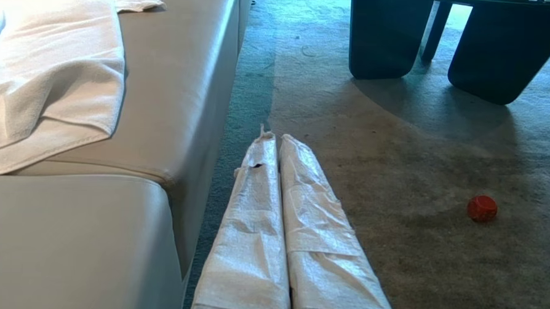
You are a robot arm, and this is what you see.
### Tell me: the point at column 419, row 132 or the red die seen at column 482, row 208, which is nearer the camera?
The red die seen at column 482, row 208.

